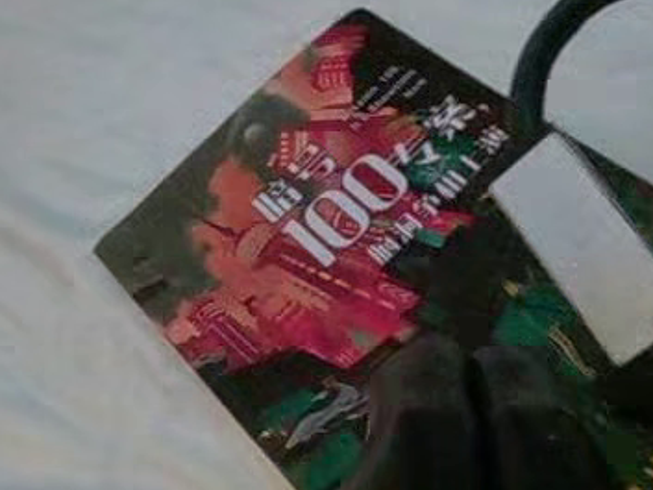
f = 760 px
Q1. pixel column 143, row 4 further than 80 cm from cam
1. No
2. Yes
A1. 1. No

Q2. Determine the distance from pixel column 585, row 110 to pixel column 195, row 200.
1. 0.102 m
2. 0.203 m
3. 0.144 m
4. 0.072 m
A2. 3. 0.144 m

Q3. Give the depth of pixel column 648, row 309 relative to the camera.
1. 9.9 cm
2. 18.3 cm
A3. 1. 9.9 cm

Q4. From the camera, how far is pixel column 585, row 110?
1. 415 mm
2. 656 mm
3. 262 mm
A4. 3. 262 mm

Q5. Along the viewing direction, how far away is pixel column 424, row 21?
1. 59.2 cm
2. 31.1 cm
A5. 2. 31.1 cm

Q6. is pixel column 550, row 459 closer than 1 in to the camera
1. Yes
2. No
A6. 2. No

